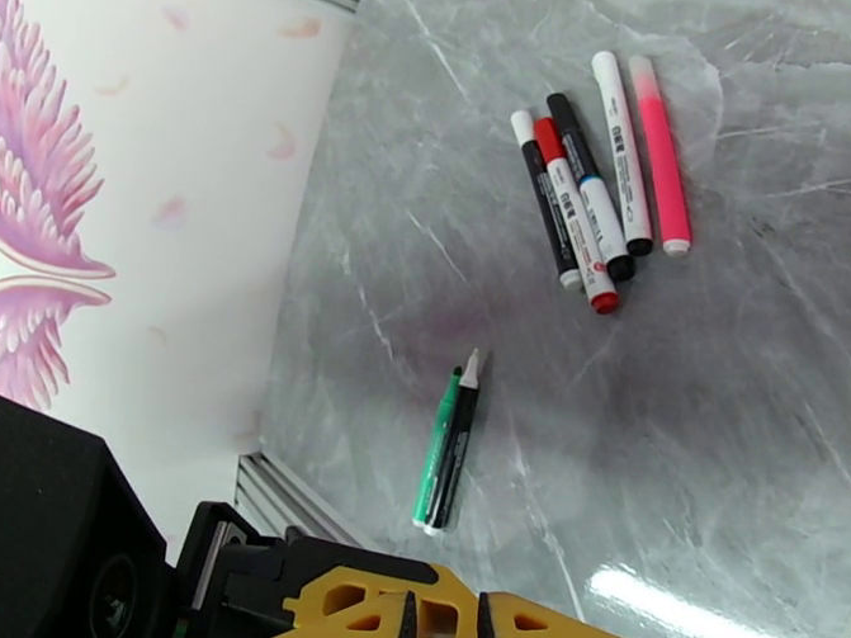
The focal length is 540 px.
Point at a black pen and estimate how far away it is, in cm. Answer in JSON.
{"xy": [455, 444], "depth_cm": 37.2}
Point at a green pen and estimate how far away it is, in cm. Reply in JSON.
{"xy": [431, 468], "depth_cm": 38.2}
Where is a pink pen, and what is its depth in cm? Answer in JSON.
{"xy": [675, 225], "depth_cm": 25.6}
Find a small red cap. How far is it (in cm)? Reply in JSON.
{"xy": [604, 305], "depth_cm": 28.7}
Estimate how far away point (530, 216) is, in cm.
35.7
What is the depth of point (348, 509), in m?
0.491
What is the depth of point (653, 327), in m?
0.274
